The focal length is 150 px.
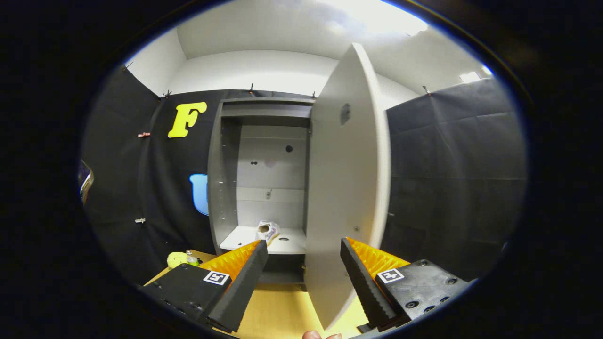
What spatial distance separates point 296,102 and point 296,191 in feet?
1.573

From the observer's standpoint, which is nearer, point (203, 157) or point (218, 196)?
point (218, 196)

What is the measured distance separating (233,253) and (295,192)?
0.666 m

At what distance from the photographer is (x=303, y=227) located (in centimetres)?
74.5

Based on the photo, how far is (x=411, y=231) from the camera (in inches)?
29.83

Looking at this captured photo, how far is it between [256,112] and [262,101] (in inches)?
1.88

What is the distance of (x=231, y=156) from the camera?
2.036 feet

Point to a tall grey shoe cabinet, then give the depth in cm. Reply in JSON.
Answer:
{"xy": [226, 179], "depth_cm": 57.8}

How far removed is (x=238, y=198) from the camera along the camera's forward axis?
71.2 centimetres

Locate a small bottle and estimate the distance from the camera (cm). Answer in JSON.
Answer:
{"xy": [190, 258], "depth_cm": 45.0}

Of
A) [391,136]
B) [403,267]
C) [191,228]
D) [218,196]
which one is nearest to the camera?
[403,267]

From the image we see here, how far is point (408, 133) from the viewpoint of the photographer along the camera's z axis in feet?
2.844

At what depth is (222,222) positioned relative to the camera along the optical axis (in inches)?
20.05

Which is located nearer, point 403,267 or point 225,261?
point 403,267

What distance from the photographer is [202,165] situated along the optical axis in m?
0.808

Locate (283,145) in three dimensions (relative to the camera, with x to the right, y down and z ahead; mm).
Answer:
(-108, -176, 771)

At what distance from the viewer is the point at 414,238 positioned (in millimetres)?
715

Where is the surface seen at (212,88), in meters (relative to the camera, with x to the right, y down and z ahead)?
(-0.747, -0.811, 0.884)

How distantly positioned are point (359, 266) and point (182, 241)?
114.9 centimetres

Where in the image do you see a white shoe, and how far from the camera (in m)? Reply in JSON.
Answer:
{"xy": [267, 231], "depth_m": 0.660}
